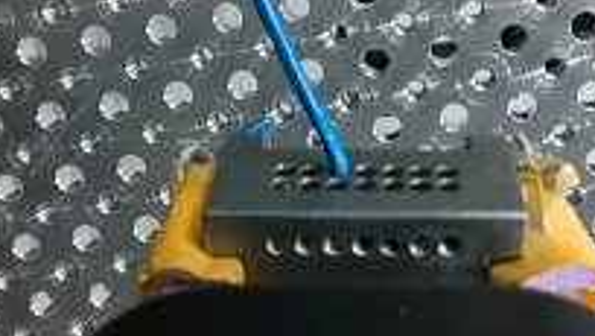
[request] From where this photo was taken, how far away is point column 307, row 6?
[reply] Maybe 25.7 centimeters.
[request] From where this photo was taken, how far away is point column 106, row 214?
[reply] Maybe 28.4 centimeters.
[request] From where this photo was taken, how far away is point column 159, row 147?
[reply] Maybe 27.5 centimeters.
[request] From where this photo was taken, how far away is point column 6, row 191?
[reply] Maybe 28.5 centimeters.
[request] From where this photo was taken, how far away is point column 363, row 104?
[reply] Maybe 26.5 centimeters.
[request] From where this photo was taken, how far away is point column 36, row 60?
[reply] Maybe 26.9 centimeters.
